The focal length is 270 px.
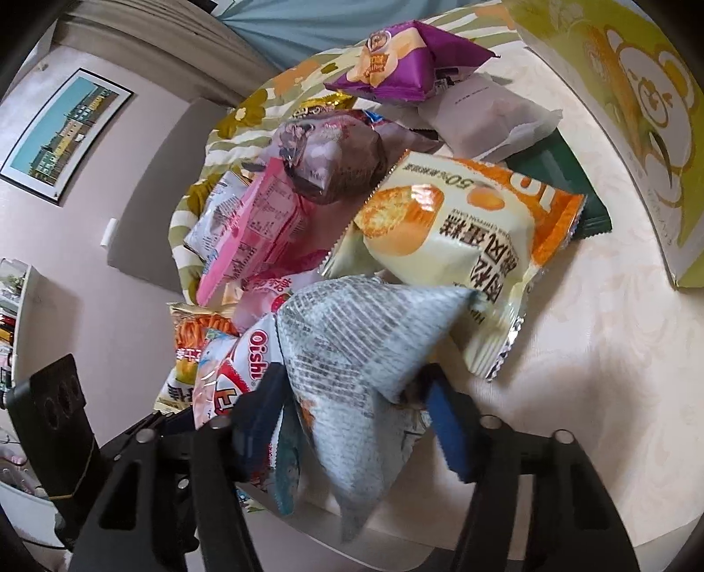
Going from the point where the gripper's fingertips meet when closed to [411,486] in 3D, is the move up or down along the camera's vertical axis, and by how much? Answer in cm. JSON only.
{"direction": "down", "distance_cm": 6.6}

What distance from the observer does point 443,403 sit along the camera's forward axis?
0.08 meters

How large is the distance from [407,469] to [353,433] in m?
0.07

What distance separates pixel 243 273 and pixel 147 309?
1155 mm

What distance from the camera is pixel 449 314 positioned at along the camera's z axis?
8.1 cm

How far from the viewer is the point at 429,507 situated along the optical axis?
0.365 feet

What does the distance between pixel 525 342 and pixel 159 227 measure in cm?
131.9

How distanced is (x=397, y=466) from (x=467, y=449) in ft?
0.16

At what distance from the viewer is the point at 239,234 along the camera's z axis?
166 millimetres

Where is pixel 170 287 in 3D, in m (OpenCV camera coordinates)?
(-0.844, -0.063, 1.039)

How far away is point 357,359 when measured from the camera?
0.308 ft

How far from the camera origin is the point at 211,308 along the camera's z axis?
0.28 meters

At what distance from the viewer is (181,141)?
993 mm

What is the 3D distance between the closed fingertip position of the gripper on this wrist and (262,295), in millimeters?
99

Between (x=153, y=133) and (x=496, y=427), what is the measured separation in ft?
5.55

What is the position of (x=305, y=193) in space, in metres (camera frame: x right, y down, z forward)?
(-0.028, -0.064, 0.149)

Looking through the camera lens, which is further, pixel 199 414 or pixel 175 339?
pixel 175 339

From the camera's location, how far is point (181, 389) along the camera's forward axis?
0.665ft

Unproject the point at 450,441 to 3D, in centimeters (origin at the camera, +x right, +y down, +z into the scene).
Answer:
(3.0, 4.4, 7.2)

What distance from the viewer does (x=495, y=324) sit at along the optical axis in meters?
0.09

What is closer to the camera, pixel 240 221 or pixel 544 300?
pixel 544 300

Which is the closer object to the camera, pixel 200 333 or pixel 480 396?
pixel 480 396

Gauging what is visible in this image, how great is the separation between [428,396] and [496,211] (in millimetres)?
77

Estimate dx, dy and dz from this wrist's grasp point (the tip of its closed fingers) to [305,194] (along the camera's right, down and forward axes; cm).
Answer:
(-3.0, -10.1, 2.3)

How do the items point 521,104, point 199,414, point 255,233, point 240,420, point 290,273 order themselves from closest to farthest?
point 240,420
point 521,104
point 199,414
point 255,233
point 290,273

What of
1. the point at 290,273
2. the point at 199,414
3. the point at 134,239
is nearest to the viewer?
the point at 199,414

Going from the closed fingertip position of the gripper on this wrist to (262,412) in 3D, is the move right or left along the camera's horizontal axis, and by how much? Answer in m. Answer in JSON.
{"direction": "left", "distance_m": 0.032}
